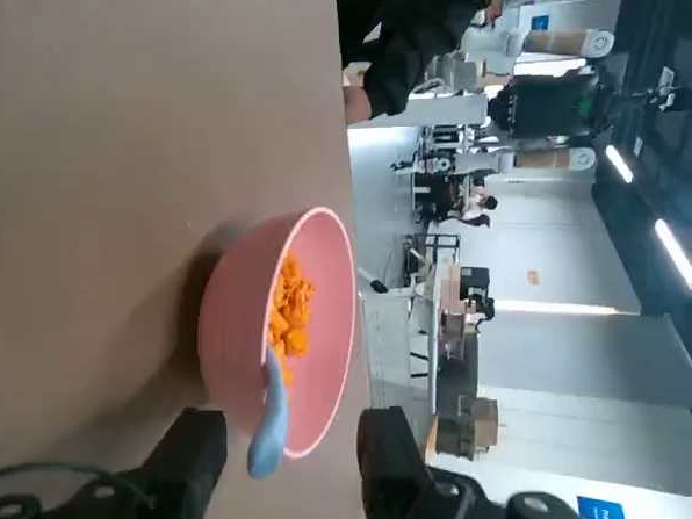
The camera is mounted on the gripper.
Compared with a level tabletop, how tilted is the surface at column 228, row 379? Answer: 72 deg.
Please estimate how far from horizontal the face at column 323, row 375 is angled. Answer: 74 deg.
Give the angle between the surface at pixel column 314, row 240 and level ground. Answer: 76 deg.
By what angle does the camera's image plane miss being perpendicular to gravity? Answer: 74 deg.
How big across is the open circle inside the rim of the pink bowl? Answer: 12.8 centimetres.
